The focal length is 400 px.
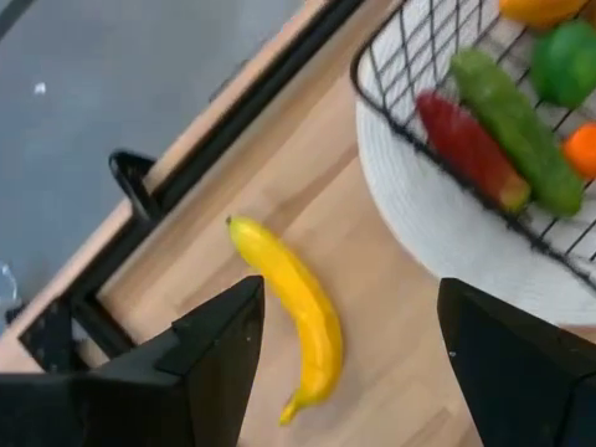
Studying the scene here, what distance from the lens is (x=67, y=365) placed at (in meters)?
0.406

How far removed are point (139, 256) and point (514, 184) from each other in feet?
1.161

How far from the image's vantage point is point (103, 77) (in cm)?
143.8

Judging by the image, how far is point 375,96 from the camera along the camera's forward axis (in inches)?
14.54

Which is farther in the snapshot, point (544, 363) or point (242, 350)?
point (242, 350)

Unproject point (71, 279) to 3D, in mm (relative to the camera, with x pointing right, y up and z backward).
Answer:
(-222, -56, -407)

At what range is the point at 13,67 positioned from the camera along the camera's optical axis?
152.7 centimetres

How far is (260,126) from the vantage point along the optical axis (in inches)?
15.47

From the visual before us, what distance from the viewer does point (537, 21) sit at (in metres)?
0.315

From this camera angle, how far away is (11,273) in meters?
1.491

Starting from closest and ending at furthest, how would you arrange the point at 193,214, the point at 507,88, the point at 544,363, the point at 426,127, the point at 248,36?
the point at 544,363, the point at 507,88, the point at 426,127, the point at 193,214, the point at 248,36

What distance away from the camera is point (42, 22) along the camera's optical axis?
1.506 metres

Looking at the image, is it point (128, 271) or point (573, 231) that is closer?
point (573, 231)

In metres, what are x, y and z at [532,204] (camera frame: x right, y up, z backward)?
(0.204, 0.017, -0.336)

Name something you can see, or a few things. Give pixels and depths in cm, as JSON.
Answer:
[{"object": "cucumber", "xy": [517, 122], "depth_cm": 30.8}, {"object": "red pepper", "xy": [468, 148], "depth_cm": 32.0}]

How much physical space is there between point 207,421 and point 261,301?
0.117 ft

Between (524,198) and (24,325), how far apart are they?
0.498 metres

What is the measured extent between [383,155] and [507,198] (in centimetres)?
11.3
